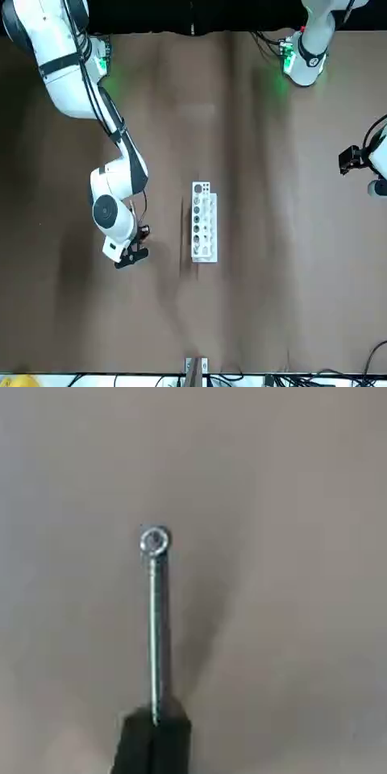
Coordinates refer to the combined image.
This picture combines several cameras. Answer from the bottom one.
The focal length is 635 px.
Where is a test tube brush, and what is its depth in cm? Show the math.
Location: (157, 631)
Edges: (155, 526), (159, 720)
Apparent span = sqrt((159 - 155)^2 + (720 - 526)^2) = 194 px
True span ≈ 4.6 cm
Depth = focal length * true span / apparent span = 635 * 4.6 / 194 = 15.1 cm
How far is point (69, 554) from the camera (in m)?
0.15
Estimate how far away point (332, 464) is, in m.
0.15
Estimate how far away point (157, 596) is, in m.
0.15
